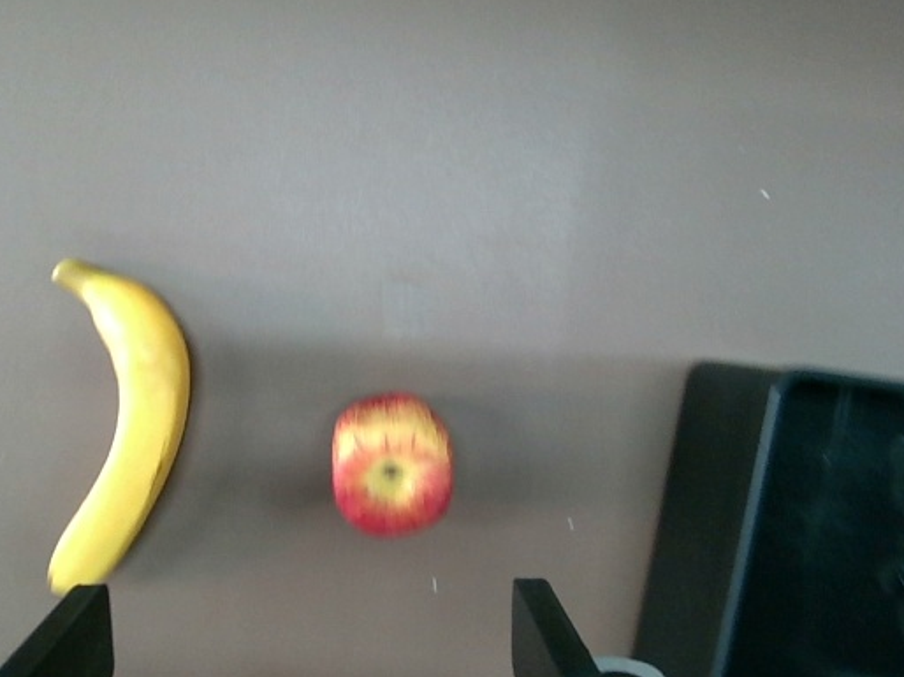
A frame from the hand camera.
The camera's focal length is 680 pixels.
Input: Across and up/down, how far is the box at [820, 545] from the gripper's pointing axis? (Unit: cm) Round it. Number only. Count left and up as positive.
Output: [-29, -8]
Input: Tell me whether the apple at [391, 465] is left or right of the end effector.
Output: right
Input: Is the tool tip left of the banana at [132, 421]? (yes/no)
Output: No.
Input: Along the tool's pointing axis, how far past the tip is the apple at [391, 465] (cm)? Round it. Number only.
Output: 18
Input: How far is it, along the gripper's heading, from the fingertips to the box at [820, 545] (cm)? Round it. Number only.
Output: 23
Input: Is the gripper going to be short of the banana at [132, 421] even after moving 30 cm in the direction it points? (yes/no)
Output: No.
